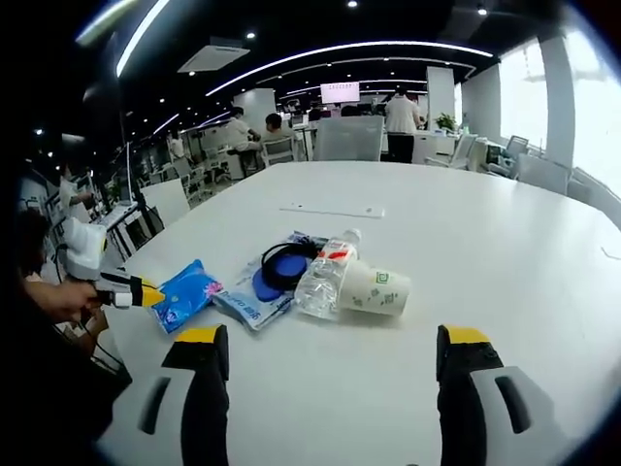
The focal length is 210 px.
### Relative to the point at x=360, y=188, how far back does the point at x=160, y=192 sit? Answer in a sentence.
The point at x=160, y=192 is more remote from the camera than the point at x=360, y=188 by 96.1 cm.

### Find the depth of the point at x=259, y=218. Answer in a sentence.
The estimated depth of the point at x=259, y=218 from the camera is 54.4 cm.

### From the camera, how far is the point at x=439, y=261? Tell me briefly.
The point at x=439, y=261 is at a depth of 32.4 cm.

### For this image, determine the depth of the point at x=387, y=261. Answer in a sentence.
The estimated depth of the point at x=387, y=261 from the camera is 34.6 cm.

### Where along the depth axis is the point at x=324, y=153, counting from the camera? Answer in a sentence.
Along the camera's viewing axis, the point at x=324, y=153 is 119.9 cm out.

